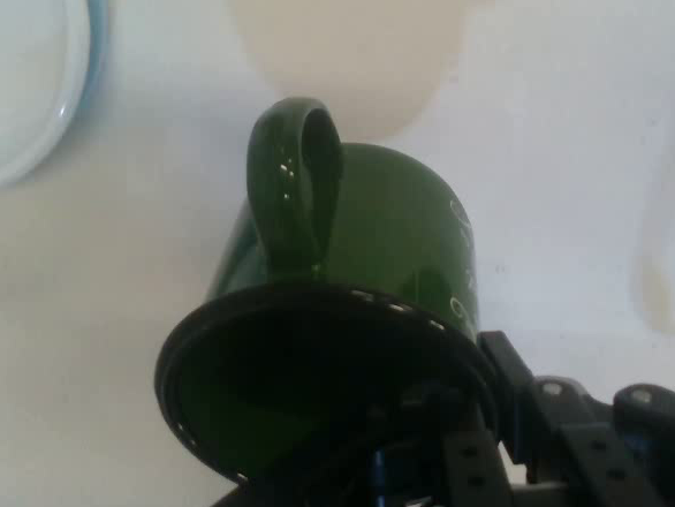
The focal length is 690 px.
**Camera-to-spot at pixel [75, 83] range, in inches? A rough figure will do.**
11

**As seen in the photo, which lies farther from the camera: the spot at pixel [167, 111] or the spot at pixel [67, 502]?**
spot at pixel [67, 502]

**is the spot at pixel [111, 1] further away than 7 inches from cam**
Yes.

